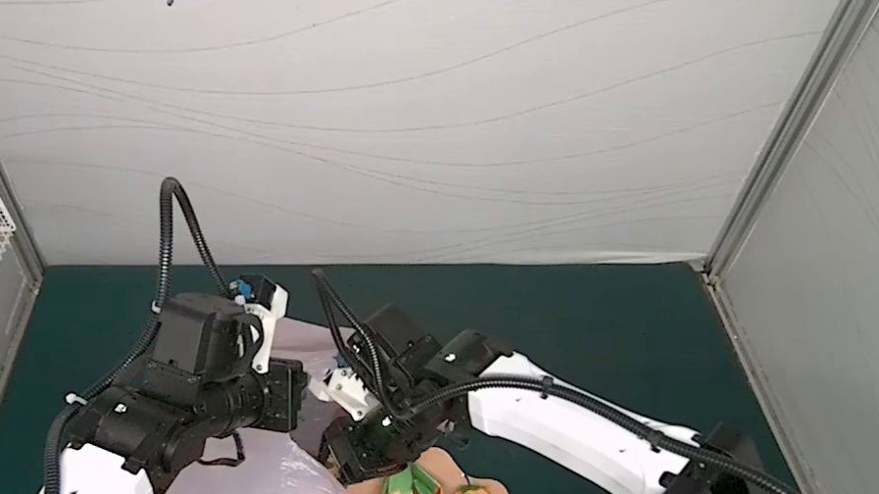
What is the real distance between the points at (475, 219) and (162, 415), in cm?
78.8
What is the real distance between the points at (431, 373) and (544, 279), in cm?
68.6
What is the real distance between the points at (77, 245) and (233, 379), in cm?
72.0
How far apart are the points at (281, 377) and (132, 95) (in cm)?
57.1
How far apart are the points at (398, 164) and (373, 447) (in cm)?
51.9
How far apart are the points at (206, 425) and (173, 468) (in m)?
0.046
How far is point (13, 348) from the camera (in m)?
1.179
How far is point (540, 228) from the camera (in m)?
1.215
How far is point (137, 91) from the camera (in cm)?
101.9
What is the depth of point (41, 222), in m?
1.194
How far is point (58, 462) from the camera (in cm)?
50.4
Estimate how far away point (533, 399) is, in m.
0.591
